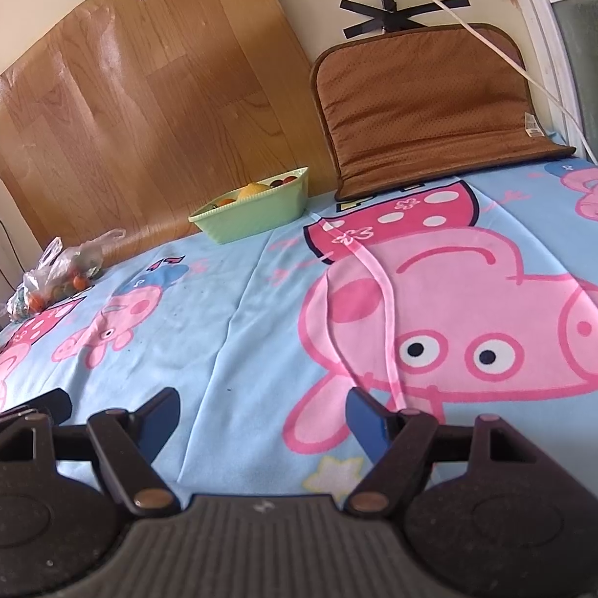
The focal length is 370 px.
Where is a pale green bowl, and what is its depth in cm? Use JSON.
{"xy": [276, 207], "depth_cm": 46.7}
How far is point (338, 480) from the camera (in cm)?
15.3
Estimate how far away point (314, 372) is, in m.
0.216
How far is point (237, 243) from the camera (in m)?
0.478
